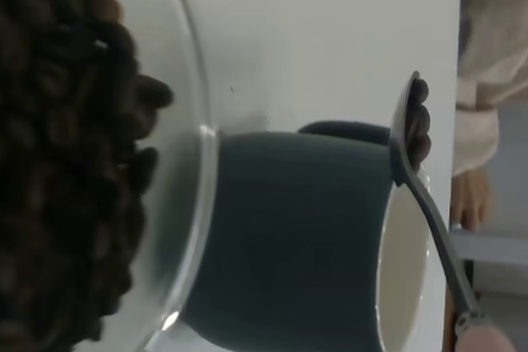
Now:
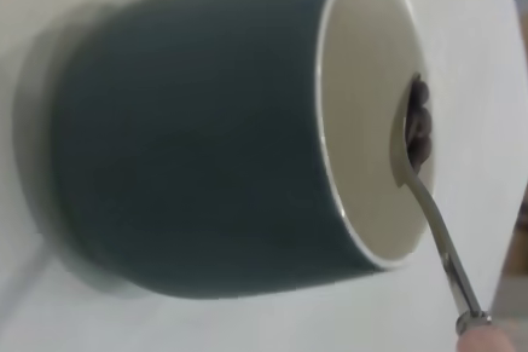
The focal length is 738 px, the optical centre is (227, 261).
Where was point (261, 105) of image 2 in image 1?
[345, 224]
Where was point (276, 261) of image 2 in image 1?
[315, 331]
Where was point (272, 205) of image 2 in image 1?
[331, 289]
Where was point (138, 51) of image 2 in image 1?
[261, 169]
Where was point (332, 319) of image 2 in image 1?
out of view
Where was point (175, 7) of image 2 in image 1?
[291, 151]
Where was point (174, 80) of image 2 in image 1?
[286, 193]
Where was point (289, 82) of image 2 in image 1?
[367, 216]
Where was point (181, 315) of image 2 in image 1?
out of view
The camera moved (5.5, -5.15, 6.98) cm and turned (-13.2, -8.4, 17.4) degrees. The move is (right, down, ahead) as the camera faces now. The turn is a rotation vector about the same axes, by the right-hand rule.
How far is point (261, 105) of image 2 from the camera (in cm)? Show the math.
Same point in image 1: (345, 224)
Lens distortion: small
With the camera's turn undone = (345, 224) rotated by (13.2, 8.4, -17.4) degrees = (421, -8)
Disparity in x = 421 - 261 = 160 px
Pixels from centre = 421 - 227 = 194 px
Depth = (focal length × move right - pixels from centre × move ahead) / disparity = (738 × 5.5 - 194 × 6.98) / 160 = (4059 - 1354.12) / 160 = 2704.88 / 160 = 16.9 cm
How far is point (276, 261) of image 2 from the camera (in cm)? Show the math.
Same point in image 1: (315, 331)
Lens distortion: small
With the camera's turn undone = (315, 331) rotated by (13.2, 8.4, -17.4) degrees = (419, 114)
Disparity in y = 114 - 261 = -147 px
Pixels from centre = 114 - 261 = -147 px
Depth = (focal length × move down - pixels from centre × move ahead) / disparity = (738 × (-5.15) - (-147) × 6.98) / (-147) = (-3800.7 - (-1026.06)) / (-147) = -2774.64 / (-147) = 18.9 cm
